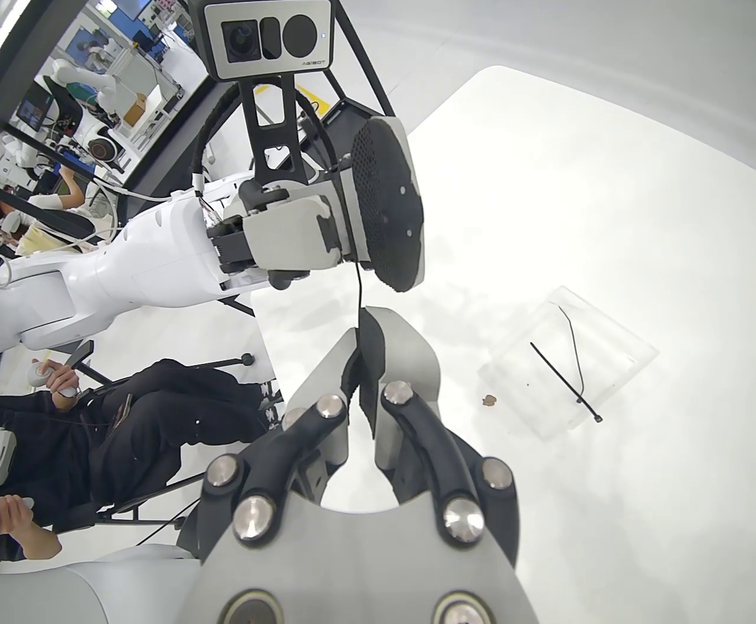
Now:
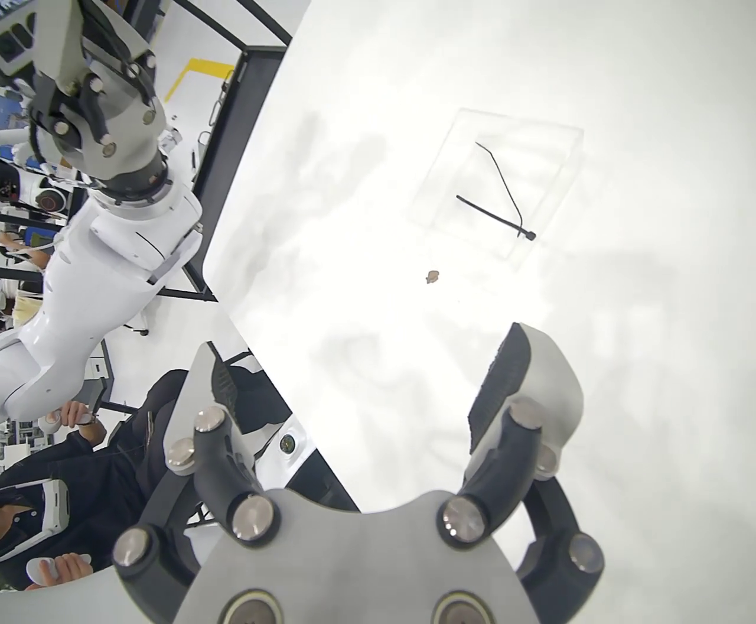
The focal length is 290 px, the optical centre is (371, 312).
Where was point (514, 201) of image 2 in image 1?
[581, 370]
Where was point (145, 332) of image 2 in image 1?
hidden
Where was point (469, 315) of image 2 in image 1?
[516, 452]
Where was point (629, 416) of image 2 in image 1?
[628, 587]
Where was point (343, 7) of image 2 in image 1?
[466, 128]
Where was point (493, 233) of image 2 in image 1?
[555, 389]
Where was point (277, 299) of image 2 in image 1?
[325, 353]
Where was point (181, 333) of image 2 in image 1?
[173, 313]
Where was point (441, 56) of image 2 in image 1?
[545, 216]
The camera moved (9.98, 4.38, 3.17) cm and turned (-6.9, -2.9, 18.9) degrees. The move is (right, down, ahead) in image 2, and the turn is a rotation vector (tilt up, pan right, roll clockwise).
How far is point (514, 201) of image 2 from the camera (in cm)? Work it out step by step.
Match in image 1: (581, 370)
Lens distortion: small
With the camera's turn undone = (581, 370) rotated by (6.9, 2.9, -18.9) degrees = (606, 261)
Parallax in x = 606 - 514 = 92 px
Pixels from centre = 606 - 371 = 235 px
Depth = (focal length · move right - pixels from centre · move ahead) / parallax = (290 · 9.98 - 235 · 3.17) / 92 = (2894.2 - 744.95) / 92 = 2149.25 / 92 = 23.4 cm
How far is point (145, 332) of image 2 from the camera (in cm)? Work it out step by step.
Match in image 1: hidden, so can't triangulate
Depth ≈ 224.3 cm
